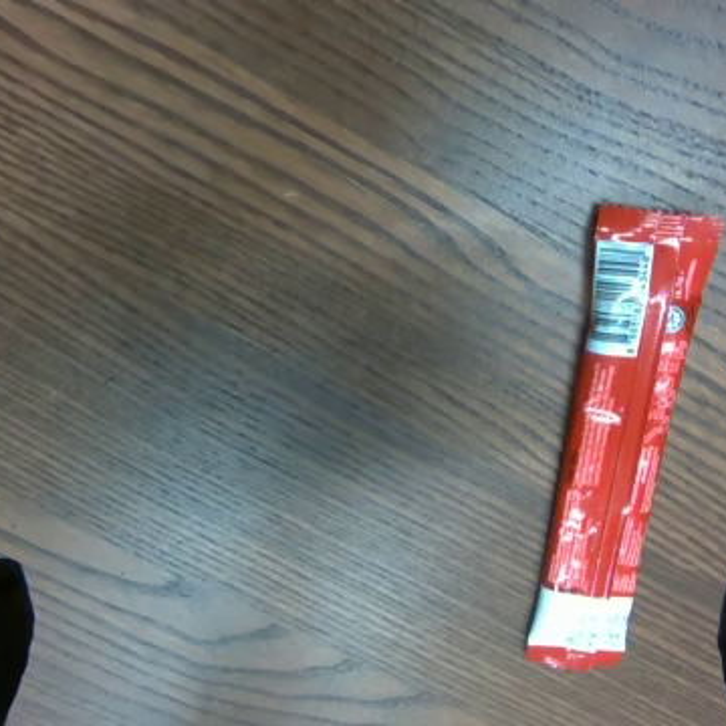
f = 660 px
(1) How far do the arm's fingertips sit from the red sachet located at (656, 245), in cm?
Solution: The red sachet located at (656, 245) is 14.2 centimetres away.
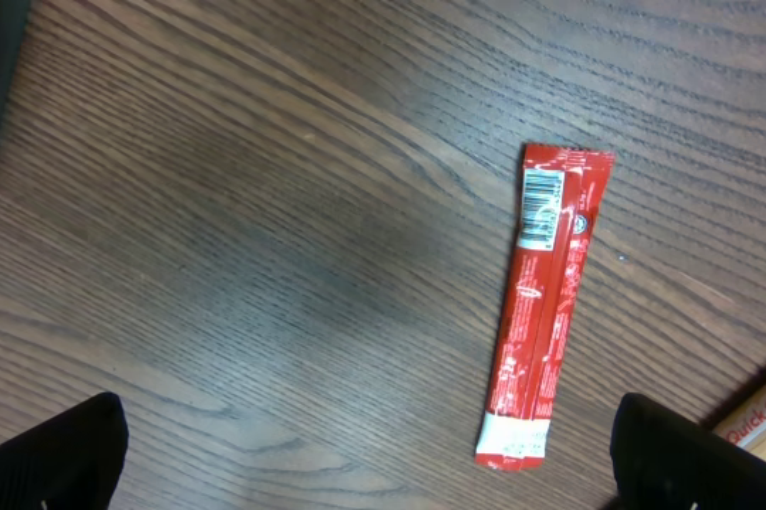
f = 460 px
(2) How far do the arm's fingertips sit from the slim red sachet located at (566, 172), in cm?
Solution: The slim red sachet located at (566, 172) is 14.2 centimetres away.
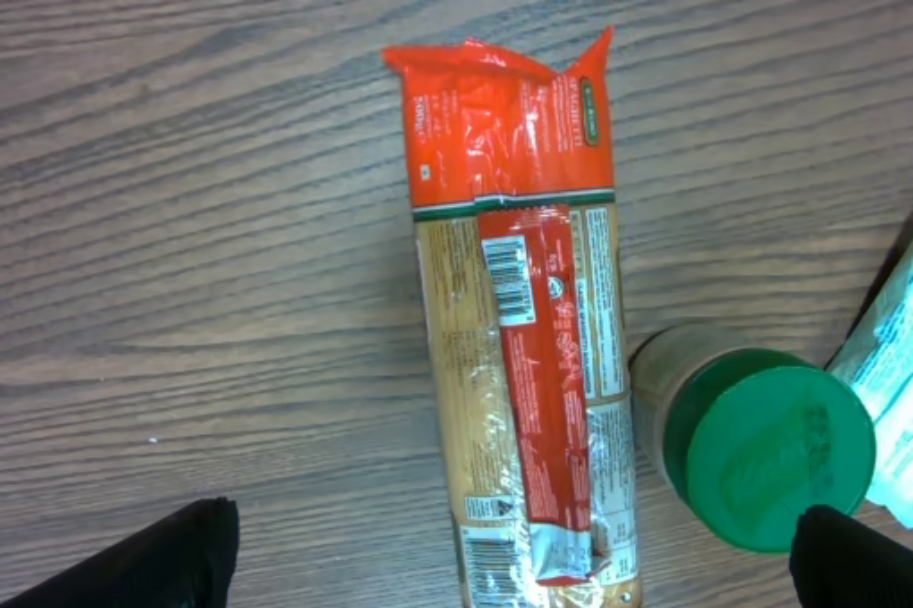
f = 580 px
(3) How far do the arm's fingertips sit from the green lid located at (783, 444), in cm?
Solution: The green lid located at (783, 444) is 12.7 centimetres away.
